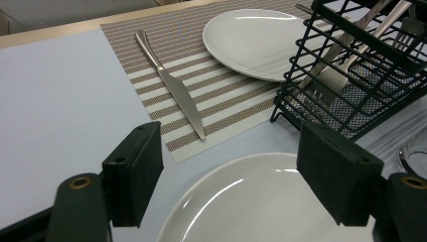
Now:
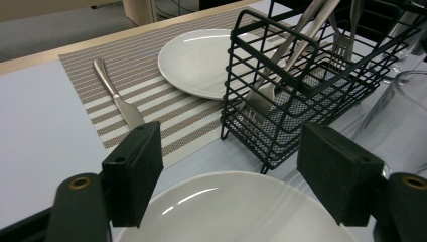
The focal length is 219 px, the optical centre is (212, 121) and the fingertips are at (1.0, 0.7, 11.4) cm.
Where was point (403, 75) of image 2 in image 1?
out of view
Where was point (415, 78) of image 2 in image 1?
out of view
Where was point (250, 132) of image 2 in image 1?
[311, 113]
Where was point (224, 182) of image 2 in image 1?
[273, 165]
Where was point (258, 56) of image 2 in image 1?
[347, 28]
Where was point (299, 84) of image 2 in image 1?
[404, 58]
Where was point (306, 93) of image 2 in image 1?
[409, 69]
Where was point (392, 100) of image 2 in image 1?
out of view
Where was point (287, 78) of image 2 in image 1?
[387, 51]
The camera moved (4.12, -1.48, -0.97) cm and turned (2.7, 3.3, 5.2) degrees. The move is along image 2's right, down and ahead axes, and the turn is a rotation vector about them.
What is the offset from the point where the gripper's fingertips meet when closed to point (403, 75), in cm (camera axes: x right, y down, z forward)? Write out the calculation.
Same point in image 1: out of view, so can't triangulate
Depth by eye: about 17.4 cm
Right of the camera = (x - centre x) * depth / focal length = (403 - 212) * 17.4 / 219 = 15.2 cm
Down from the camera = (y - centre y) * depth / focal length = (75 - 121) * 17.4 / 219 = -3.7 cm
From the fingertips = (right, down, depth) - fingertips = (15.2, -3.7, 17.4) - (1.0, 0.7, 11.4) = (14.2, -4.4, 6.0) cm
Between the fingers? no
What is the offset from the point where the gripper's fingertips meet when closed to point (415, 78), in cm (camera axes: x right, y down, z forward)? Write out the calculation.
Same point in image 1: out of view, so can't triangulate
Depth by eye: about 18.1 cm
Right of the camera = (x - centre x) * depth / focal length = (415 - 212) * 18.1 / 219 = 16.8 cm
Down from the camera = (y - centre y) * depth / focal length = (78 - 121) * 18.1 / 219 = -3.6 cm
From the fingertips = (right, down, depth) - fingertips = (16.8, -3.6, 18.1) - (1.0, 0.7, 11.4) = (15.8, -4.3, 6.7) cm
Between the fingers? no
